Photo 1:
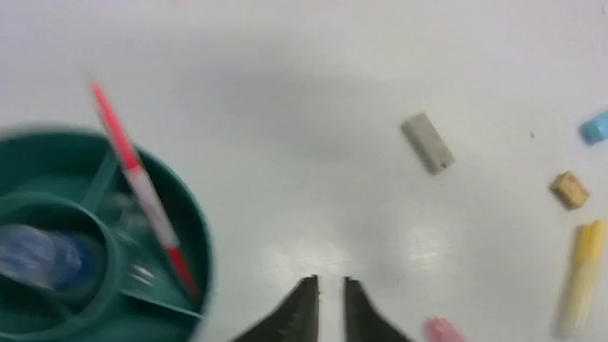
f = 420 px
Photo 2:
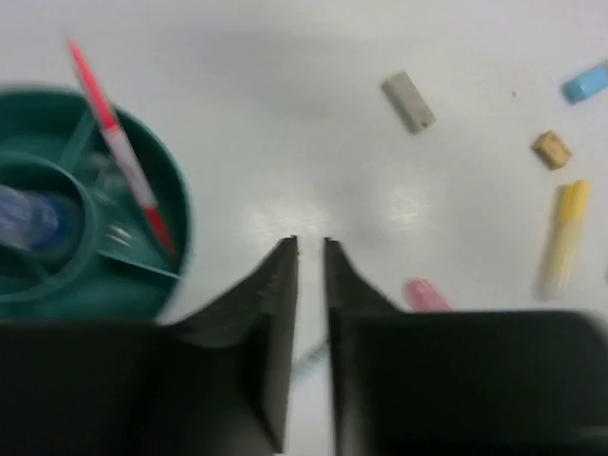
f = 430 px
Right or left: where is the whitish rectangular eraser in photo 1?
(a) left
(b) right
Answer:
(b) right
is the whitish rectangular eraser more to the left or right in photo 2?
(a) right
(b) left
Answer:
(a) right
